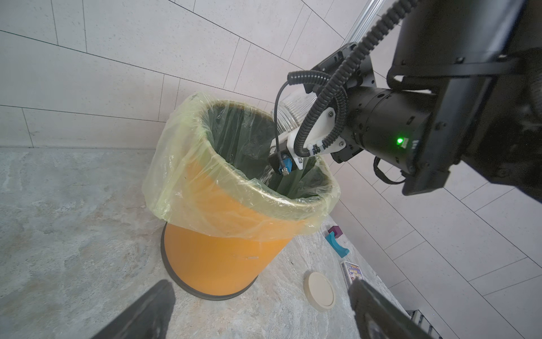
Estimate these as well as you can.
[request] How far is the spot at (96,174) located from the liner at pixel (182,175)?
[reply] 0.327 metres.
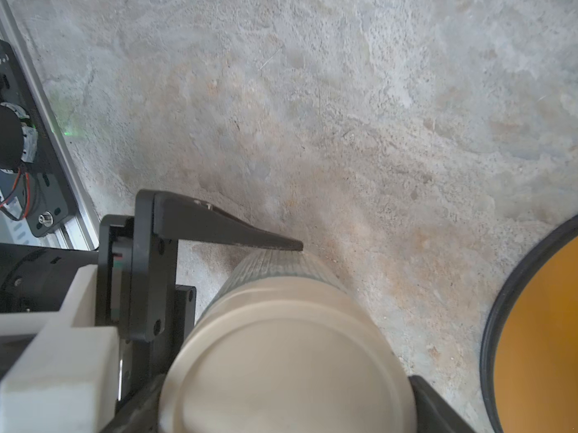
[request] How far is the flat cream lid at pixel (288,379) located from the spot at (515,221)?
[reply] 0.191 metres.
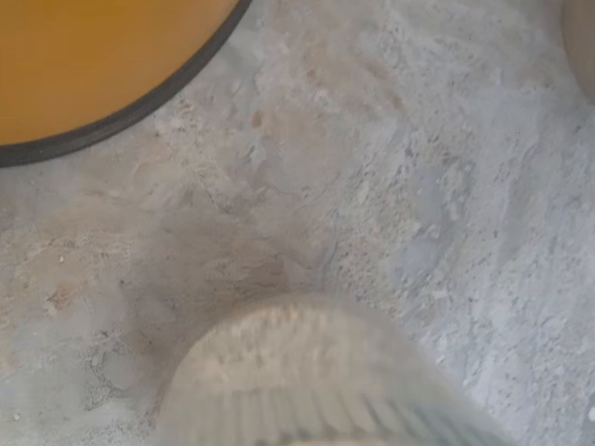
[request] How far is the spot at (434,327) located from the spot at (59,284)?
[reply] 0.139 metres.
